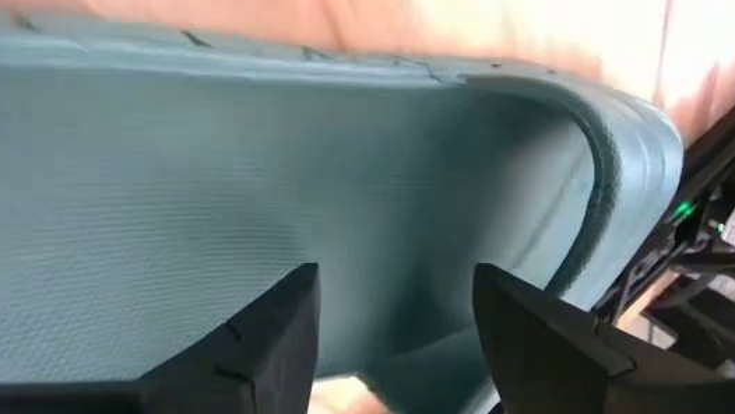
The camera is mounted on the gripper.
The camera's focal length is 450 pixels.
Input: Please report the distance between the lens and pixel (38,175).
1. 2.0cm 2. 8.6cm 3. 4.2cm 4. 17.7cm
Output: 2.
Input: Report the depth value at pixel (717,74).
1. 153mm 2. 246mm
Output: 2.
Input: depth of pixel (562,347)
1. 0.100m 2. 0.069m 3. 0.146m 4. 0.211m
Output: 2.
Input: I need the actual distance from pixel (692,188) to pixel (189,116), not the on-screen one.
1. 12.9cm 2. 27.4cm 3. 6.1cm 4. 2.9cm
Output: 2.
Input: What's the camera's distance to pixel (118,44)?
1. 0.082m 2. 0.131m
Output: 1.
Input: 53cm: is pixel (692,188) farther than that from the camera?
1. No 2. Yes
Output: 1.
